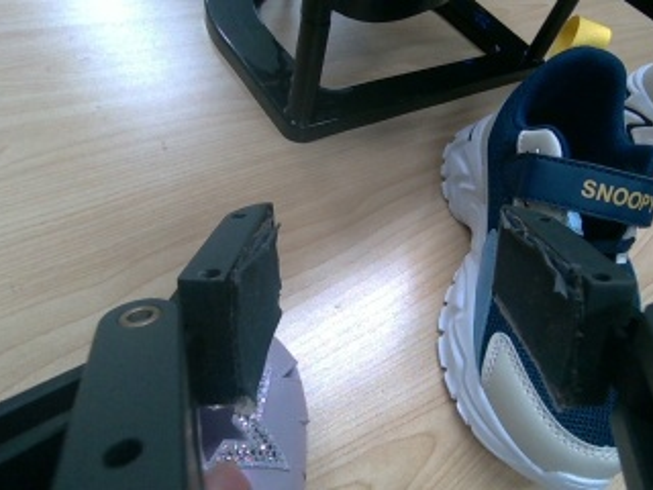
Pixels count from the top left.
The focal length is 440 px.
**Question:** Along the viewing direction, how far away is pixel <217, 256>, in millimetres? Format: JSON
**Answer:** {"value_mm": 85}

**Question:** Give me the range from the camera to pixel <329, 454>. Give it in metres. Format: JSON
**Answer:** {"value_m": 0.185}

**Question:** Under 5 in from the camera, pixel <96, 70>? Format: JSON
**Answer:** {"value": false}

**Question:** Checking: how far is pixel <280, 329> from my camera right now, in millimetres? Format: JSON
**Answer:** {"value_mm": 212}

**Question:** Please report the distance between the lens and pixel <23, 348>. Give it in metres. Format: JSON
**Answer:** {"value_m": 0.190}

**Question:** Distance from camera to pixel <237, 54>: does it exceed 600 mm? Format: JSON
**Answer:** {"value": false}

